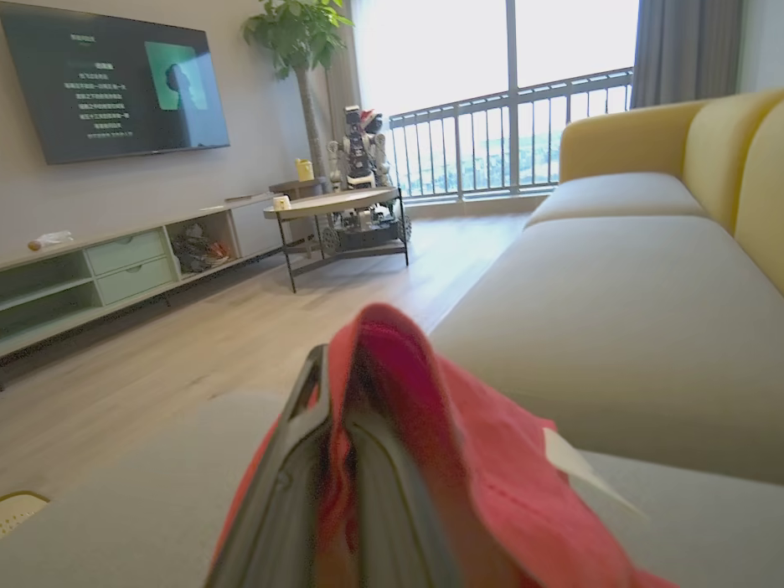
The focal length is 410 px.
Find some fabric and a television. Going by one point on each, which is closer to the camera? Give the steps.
Fabric: at (623, 325), depth ≈ 62.7 cm
Television: at (117, 78), depth ≈ 231.5 cm
Comparison: 62.7 < 231.5
Answer: fabric
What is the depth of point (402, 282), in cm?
224.7
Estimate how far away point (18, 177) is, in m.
2.014
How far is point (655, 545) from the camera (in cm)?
28.1
